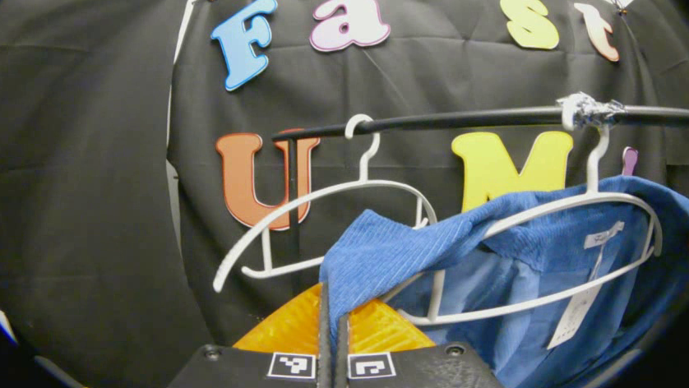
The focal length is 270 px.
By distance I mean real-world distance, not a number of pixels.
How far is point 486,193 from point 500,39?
1.440ft

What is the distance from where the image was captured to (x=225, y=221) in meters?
0.668

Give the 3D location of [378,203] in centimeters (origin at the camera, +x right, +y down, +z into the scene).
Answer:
(7.6, 2.5, 58.2)

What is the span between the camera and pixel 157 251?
568 millimetres

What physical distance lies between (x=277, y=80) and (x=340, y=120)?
0.208 m

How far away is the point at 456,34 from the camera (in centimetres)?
48.3

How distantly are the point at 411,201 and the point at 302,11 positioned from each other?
0.639 metres

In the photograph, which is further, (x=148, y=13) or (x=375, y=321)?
(x=148, y=13)

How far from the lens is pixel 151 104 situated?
1.756ft

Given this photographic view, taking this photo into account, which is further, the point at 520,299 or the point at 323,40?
the point at 323,40

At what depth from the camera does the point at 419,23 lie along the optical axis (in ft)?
1.630

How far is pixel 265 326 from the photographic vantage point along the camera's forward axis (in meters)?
0.094

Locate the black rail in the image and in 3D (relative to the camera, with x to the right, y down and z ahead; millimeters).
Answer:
(469, 117), at (108, -72, 200)

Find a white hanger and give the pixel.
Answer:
(549,301)

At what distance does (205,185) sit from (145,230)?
0.230 meters

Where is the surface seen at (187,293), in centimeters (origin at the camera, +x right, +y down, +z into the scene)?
(-46.4, 35.5, 63.8)

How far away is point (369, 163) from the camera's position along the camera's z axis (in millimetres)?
568

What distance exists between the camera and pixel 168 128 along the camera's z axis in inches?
25.65

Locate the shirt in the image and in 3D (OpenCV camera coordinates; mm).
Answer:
(534, 254), at (136, 53, 150)

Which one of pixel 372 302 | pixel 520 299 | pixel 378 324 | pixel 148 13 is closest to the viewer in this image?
pixel 378 324
